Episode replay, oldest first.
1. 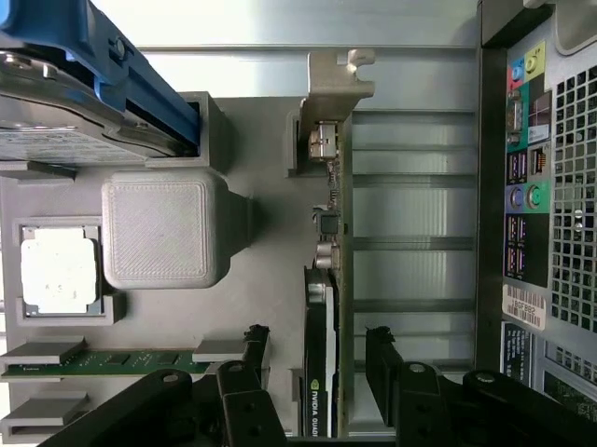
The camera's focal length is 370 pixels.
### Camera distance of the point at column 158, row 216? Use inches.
3.4 inches from the camera.

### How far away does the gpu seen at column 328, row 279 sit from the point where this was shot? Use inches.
About 6.1 inches.

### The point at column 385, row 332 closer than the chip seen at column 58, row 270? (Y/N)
Y.

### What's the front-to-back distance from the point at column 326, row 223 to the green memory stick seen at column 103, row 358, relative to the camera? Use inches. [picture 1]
I'd say 2.4 inches.

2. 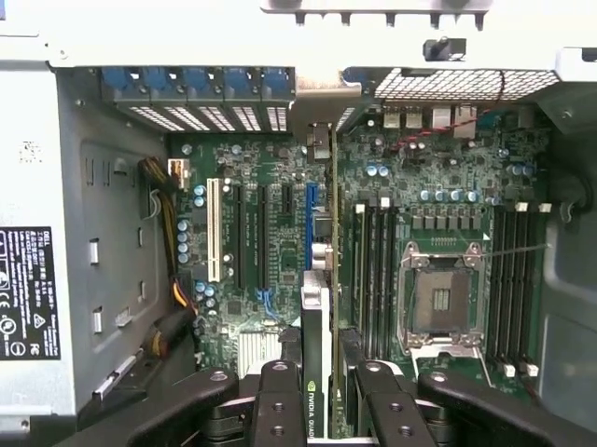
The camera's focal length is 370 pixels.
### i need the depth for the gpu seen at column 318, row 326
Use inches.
Maybe 5.6 inches.

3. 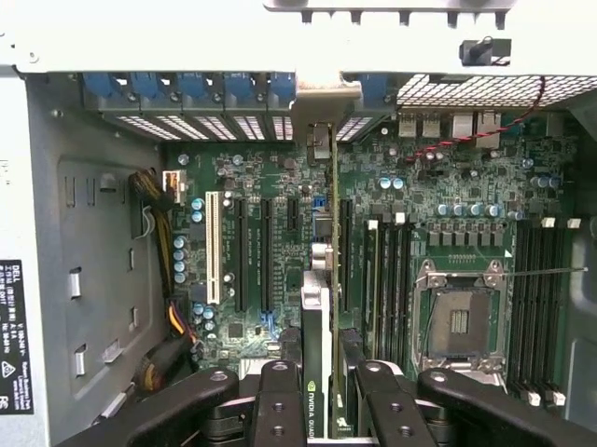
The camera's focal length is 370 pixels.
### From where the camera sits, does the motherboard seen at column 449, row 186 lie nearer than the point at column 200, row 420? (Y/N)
N.

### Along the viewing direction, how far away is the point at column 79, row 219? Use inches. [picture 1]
It's about 8.4 inches away.

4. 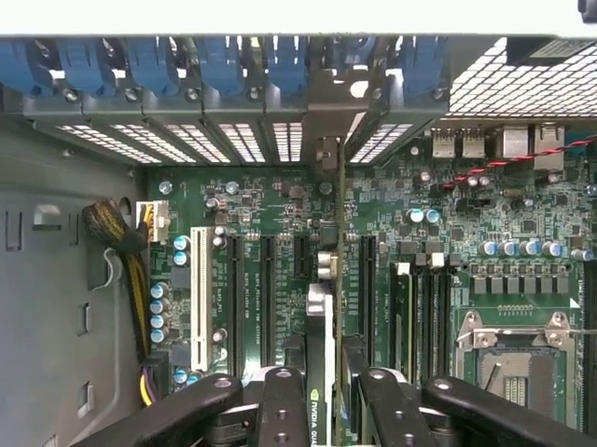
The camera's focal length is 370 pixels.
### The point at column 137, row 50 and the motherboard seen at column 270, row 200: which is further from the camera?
The more distant is the motherboard seen at column 270, row 200.

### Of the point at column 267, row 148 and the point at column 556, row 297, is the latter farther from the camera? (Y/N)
Y.

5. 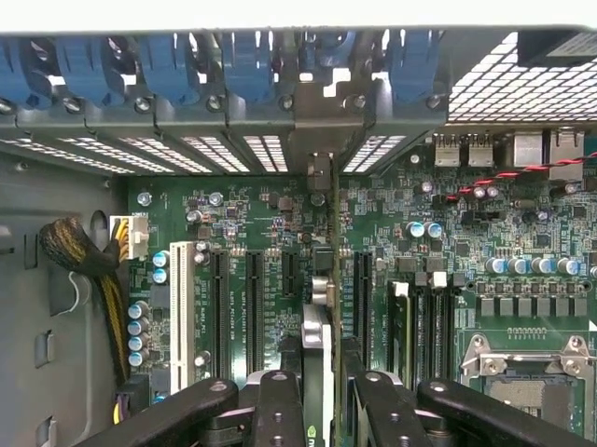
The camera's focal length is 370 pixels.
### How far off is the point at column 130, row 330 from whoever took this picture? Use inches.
Looks like 8.1 inches.

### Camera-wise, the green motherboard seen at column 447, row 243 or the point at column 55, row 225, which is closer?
The point at column 55, row 225, I think.

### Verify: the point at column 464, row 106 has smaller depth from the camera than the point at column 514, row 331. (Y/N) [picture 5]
Y.

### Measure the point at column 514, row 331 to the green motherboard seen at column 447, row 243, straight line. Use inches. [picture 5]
The distance is about 2.5 inches.

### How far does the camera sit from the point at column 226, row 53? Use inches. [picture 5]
The camera is 3.5 inches from the point at column 226, row 53.

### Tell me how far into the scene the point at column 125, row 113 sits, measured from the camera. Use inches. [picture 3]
Its depth is about 7.0 inches.

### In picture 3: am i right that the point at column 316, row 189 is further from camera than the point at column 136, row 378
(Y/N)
Y.

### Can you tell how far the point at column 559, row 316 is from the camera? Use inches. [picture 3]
Depth: 11.8 inches.

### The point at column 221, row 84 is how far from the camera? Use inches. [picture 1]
Close to 9.0 inches.

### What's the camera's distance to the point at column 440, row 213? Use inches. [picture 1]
The camera is 9.1 inches from the point at column 440, row 213.

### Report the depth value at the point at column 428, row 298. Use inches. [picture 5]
Approximately 8.1 inches.

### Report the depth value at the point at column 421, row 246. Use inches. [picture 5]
That's 8.3 inches.

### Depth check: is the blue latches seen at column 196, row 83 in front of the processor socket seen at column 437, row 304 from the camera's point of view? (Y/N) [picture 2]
Y.

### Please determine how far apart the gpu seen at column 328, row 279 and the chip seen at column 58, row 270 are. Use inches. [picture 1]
Best guess: 6.4 inches.

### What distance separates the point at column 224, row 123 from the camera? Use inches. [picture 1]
Roughly 8.5 inches from the viewpoint.

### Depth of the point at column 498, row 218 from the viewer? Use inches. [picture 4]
That's 9.1 inches.

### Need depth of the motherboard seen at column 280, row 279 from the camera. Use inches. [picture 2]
Roughly 12.6 inches.

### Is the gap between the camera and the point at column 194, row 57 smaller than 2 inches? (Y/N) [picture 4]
N.

